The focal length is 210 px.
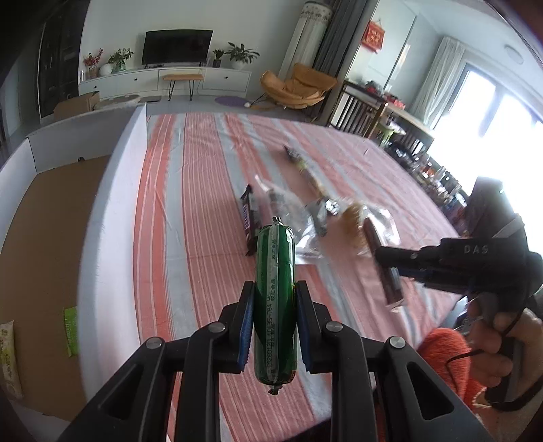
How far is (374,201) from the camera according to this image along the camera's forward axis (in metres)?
0.452

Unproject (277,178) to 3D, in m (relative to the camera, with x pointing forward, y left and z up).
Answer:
(0.394, -0.006, 0.106)

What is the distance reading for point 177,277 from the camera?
217 mm

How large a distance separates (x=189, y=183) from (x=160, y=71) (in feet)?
8.607

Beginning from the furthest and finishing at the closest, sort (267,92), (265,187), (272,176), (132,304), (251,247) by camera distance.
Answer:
1. (267,92)
2. (272,176)
3. (265,187)
4. (251,247)
5. (132,304)

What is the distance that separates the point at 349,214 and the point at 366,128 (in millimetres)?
2071

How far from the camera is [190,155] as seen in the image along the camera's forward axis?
37.1 centimetres

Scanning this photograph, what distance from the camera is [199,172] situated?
0.346 meters

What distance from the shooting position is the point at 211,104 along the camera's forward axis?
1.966 metres

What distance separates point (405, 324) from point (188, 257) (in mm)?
325

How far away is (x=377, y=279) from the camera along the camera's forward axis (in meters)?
0.297

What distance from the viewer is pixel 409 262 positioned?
0.515ft

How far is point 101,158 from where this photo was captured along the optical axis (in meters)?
0.287

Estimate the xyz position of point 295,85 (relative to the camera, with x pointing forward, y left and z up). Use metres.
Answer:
(1.951, -0.237, 1.699)

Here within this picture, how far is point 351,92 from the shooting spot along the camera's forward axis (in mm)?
1993

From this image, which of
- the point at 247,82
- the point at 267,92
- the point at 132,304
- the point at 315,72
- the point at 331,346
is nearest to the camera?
the point at 331,346

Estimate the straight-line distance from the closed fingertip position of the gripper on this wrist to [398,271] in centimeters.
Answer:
12.9

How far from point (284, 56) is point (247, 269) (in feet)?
9.822

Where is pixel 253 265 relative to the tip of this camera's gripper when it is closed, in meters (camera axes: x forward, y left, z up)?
(0.127, 0.026, -0.004)

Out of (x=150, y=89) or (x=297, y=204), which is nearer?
(x=297, y=204)

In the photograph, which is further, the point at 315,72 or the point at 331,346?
the point at 315,72

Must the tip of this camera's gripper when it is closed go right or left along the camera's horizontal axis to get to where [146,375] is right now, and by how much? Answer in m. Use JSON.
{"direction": "left", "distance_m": 0.043}

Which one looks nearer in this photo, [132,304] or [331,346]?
[331,346]

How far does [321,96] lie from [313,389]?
7.912 ft

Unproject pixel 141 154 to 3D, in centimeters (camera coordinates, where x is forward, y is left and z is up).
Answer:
(29.4, 23.3, 13.9)

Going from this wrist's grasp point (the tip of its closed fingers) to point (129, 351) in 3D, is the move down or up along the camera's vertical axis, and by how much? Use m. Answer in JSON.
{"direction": "down", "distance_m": 0.061}

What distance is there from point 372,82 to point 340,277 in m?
2.730
